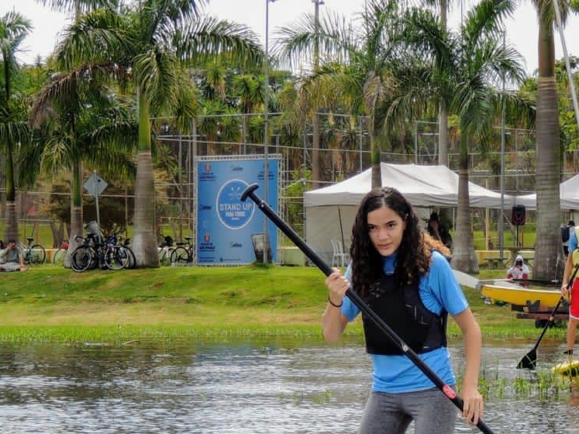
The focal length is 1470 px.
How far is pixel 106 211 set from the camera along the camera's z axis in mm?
60728

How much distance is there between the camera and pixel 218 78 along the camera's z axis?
60.2 m

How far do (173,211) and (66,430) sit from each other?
52.4m

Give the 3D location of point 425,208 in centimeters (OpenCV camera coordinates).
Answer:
(439, -26, 4722)

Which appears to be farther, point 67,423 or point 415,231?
point 67,423

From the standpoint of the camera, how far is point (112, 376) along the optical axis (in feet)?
54.9

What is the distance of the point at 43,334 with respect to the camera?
82.0 feet

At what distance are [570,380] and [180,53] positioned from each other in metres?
22.9

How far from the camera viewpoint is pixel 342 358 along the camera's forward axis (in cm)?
1925

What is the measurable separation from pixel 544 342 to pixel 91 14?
1785 cm

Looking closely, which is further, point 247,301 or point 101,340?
point 247,301

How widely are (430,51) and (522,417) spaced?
2668 cm

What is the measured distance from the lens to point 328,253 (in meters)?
44.8

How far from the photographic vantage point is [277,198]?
3785cm

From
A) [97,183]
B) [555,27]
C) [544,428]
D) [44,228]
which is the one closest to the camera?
[544,428]

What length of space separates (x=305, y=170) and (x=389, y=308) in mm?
47252

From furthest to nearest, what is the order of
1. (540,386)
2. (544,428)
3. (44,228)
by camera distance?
(44,228)
(540,386)
(544,428)

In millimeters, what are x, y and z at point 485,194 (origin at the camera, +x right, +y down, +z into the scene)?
(5908, -694, 44103)

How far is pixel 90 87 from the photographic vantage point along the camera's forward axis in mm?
37776

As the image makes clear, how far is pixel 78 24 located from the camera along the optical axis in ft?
118

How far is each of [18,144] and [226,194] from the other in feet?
29.7

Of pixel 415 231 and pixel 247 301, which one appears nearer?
pixel 415 231

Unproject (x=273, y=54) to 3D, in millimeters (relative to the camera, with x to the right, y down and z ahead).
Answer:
(-488, -4970, 45325)
